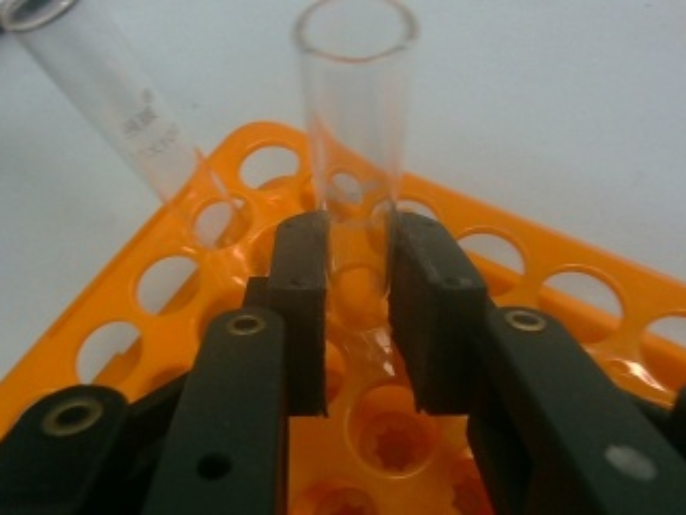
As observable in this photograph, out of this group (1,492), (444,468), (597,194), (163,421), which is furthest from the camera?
(597,194)

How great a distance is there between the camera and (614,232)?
16.9 centimetres

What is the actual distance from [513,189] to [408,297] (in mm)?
117

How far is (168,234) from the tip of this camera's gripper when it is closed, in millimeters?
56

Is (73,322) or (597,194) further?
(597,194)

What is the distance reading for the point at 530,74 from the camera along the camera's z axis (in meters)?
0.214

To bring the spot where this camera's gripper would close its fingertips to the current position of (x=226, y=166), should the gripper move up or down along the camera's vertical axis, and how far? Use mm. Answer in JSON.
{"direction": "up", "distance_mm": 34}

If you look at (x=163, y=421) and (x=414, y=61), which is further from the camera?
(x=414, y=61)

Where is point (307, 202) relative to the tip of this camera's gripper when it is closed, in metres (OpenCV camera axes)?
(-0.014, -0.022, 0.020)

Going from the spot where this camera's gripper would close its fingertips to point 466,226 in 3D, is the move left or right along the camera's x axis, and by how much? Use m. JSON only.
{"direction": "right", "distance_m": 0.027}

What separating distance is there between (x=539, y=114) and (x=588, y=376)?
0.167 metres

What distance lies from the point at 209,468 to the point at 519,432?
3.8 cm

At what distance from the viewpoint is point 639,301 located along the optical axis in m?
0.106

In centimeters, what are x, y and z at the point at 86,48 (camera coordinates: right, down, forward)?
(-4.2, -3.5, 7.5)

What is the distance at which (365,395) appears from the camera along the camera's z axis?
3.99 inches

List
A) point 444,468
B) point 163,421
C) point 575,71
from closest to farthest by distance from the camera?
point 163,421 → point 444,468 → point 575,71

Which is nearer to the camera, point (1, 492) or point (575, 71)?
point (1, 492)

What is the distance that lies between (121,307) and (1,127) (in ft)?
0.608

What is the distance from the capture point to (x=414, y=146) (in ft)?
0.654

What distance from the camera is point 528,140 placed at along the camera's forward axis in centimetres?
19.5

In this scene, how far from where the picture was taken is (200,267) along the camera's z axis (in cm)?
12.2

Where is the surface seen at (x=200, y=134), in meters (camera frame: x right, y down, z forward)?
(-0.067, -0.058, 0.216)

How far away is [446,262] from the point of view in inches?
3.18

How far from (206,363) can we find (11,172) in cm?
21.6

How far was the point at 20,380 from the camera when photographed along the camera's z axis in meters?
0.110

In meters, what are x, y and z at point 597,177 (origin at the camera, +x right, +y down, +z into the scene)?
(0.097, -0.031, 0.182)
